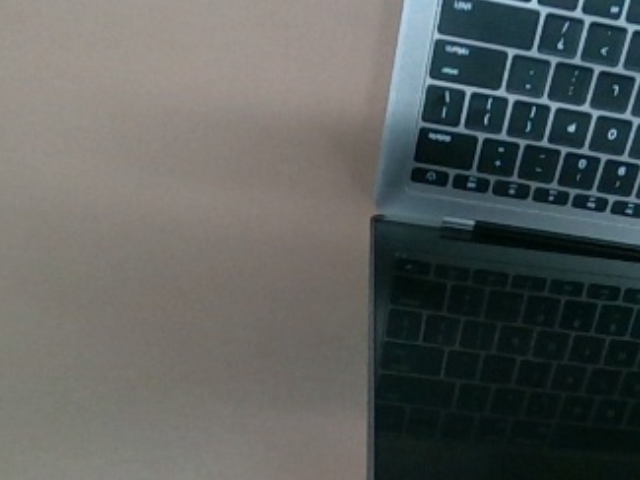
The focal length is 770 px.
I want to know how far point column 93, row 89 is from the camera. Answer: 34.4 cm.
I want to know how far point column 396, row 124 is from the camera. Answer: 33.6 cm.
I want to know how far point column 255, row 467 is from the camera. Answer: 41.6 cm.
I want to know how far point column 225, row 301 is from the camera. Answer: 37.9 cm.
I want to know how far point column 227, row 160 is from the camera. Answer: 35.2 cm.
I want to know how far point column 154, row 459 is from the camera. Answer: 41.7 cm.
